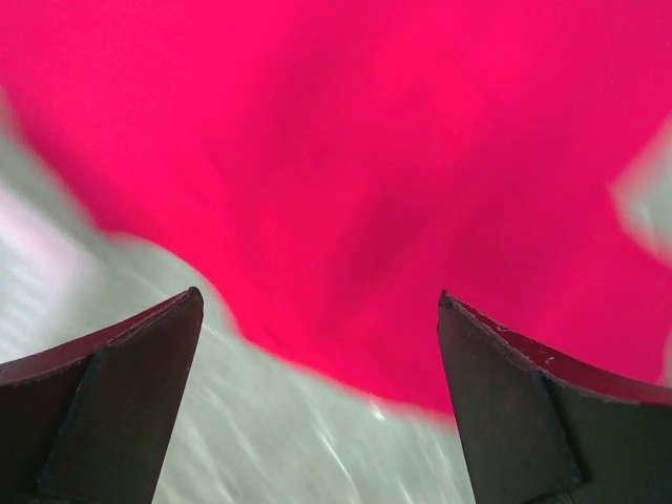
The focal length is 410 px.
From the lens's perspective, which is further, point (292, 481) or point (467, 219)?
point (292, 481)

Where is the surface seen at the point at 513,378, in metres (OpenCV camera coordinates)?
(0.038, 0.026, 0.086)

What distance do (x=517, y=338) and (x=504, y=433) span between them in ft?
0.076

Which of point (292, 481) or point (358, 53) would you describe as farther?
point (292, 481)

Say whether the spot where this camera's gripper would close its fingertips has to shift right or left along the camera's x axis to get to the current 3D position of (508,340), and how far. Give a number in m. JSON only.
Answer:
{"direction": "right", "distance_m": 0.048}

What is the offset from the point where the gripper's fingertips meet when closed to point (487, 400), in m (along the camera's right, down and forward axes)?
(0.044, 0.018, -0.049)

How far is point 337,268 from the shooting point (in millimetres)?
327

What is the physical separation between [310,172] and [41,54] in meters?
0.262

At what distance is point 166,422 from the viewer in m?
0.120

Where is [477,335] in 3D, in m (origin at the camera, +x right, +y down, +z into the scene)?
(0.038, 0.021, 0.108)

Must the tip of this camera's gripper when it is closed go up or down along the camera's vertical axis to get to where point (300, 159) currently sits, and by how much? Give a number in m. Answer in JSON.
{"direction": "up", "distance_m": 0.093}

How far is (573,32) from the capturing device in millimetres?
301

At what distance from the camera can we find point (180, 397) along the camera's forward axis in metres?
0.131

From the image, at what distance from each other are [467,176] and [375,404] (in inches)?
7.73

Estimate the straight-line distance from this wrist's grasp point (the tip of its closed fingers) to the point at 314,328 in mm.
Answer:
191

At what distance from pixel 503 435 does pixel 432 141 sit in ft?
0.850

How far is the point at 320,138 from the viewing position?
0.324m

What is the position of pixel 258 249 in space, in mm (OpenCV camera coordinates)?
(-62, -4, 337)

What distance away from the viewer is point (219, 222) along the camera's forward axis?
34.1 cm

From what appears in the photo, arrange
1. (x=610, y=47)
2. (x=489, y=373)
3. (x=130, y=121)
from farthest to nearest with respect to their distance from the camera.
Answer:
(x=130, y=121), (x=610, y=47), (x=489, y=373)

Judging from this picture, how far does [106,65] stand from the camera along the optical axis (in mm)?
348

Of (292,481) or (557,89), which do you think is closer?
(557,89)

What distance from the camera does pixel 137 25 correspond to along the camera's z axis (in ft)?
1.120

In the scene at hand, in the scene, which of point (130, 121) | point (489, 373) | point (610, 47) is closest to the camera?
point (489, 373)

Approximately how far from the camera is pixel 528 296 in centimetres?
31.6

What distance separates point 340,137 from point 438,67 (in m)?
0.090

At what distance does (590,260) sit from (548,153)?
8.7cm
